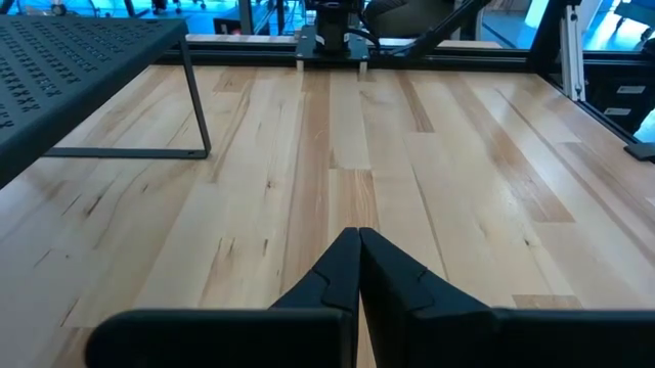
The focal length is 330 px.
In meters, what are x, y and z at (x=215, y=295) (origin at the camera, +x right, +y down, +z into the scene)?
(-0.083, 0.078, 0.239)

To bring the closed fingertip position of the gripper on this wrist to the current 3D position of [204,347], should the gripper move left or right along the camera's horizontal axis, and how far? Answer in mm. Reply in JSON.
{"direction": "left", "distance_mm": 24}

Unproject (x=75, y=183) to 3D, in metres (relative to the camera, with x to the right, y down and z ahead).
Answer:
(-0.260, -0.004, 0.334)

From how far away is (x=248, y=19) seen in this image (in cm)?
190.8

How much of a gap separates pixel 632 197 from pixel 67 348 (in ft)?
1.640

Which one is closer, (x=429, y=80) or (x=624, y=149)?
(x=624, y=149)

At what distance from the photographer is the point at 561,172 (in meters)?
0.366

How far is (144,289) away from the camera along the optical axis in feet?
0.791

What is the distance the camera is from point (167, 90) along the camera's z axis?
52.0 centimetres

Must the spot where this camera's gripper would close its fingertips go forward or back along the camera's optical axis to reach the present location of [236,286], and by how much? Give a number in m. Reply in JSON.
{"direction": "forward", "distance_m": 0.136}

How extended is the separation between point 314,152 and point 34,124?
0.269 m

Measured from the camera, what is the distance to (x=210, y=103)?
1.591ft

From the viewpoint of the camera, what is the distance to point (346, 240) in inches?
3.71

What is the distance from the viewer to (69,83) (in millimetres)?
178

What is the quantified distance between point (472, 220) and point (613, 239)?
12.1cm

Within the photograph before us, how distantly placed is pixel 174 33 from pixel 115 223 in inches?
6.79

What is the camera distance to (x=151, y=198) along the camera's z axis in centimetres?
31.8

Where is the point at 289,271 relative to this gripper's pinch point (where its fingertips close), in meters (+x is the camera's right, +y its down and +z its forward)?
(-0.042, 0.046, 0.147)

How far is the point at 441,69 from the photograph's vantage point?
1.983ft

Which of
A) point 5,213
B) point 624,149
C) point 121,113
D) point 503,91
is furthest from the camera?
point 503,91

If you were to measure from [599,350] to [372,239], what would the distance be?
62mm

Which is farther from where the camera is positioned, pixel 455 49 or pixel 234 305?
pixel 455 49

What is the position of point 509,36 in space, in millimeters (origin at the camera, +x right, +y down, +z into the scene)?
(1834, -1553, 3357)

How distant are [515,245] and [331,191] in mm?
172

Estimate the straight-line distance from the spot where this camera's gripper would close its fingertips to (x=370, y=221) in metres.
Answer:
0.194

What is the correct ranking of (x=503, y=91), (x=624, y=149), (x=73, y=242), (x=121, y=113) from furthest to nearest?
(x=503, y=91) > (x=121, y=113) > (x=624, y=149) > (x=73, y=242)

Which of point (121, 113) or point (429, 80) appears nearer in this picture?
point (121, 113)
